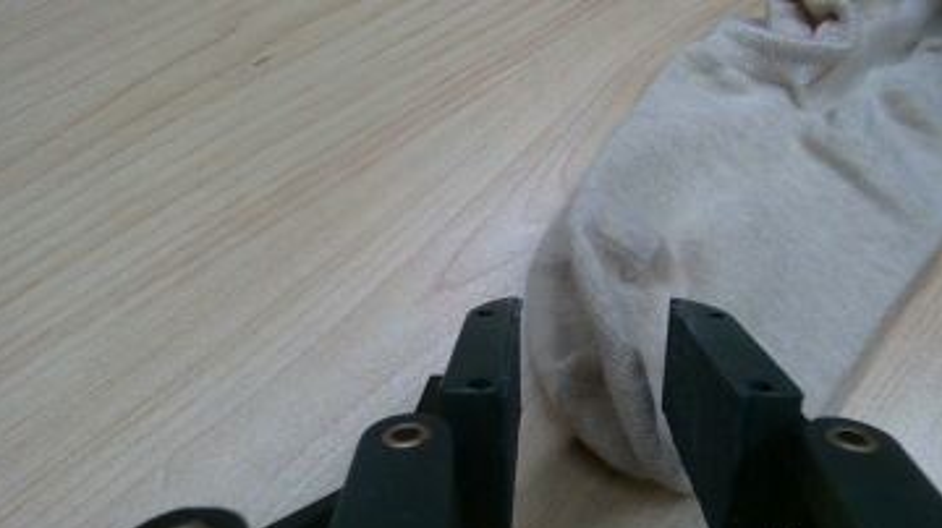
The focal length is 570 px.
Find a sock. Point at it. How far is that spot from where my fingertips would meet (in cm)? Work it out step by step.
Where the fingertips would meet: at (587, 351), depth ≈ 11.4 cm
Sock: at (765, 205), depth ≈ 14.1 cm
Ahead = object depth - fingertip depth = 14.1 - 11.4 = 2.7 cm
Right of the fingertips ≈ 4.7 cm
Down from the fingertips ≈ -3.5 cm
Straight-line distance = sqrt(ahead^2 + right^2 + down^2) = sqrt(2.7^2 + 4.7^2 + (-3.5)^2) = 6.5 cm
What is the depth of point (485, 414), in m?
0.073
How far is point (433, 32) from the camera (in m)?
0.194
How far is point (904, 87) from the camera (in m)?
0.167
